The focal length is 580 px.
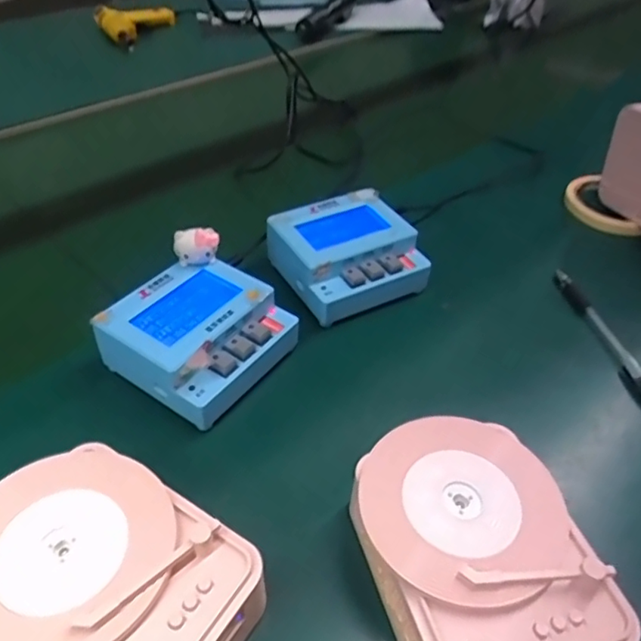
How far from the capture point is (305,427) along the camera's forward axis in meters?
0.431

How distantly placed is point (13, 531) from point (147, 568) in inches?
2.59

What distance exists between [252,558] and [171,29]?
100.6 centimetres

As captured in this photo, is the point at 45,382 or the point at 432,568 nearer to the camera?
the point at 432,568

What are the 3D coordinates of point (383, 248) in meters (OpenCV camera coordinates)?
(0.050, -0.057, 0.453)

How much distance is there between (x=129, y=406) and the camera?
38.4 centimetres

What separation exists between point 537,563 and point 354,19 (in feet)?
4.008

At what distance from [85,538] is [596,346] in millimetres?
372

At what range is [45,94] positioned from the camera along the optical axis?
106.5 cm

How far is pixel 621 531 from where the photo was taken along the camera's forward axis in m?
0.345

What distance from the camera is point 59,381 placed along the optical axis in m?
0.395

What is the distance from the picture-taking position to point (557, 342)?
452 millimetres

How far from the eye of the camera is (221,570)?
0.266 m

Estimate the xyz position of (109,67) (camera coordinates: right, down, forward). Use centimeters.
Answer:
(-38.3, -46.0, 105.0)

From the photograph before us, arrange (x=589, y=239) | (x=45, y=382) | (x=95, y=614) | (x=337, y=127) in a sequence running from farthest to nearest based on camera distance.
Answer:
(x=337, y=127) → (x=589, y=239) → (x=45, y=382) → (x=95, y=614)

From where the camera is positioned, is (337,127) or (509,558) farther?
(337,127)

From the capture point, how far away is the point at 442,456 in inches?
12.13

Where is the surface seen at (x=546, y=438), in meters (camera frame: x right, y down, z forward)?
(0.156, 0.081, 0.398)

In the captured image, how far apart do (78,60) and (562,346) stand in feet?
3.260

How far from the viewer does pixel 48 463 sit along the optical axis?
0.959 ft

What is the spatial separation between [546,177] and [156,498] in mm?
518

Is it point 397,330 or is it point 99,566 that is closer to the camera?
point 99,566

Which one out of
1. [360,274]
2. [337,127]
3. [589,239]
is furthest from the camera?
[337,127]
